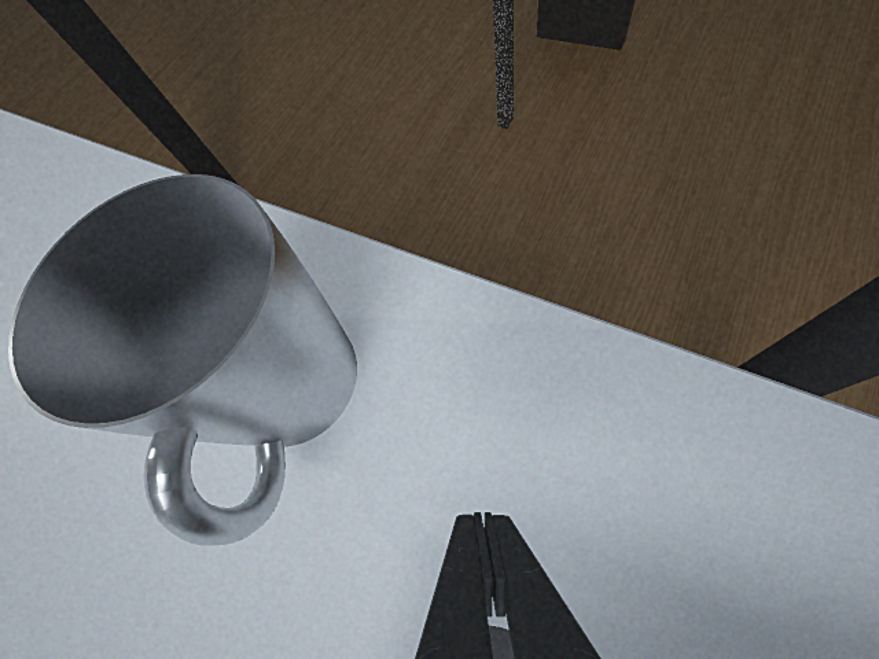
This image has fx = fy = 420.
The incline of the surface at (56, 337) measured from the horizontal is 87°.
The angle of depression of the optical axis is 65°.
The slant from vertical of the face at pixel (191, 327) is 6°.
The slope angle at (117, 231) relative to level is 87°.
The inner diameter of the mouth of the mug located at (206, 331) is 7 centimetres.
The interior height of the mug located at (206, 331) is 8 centimetres.
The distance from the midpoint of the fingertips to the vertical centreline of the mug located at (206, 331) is 10 centimetres.
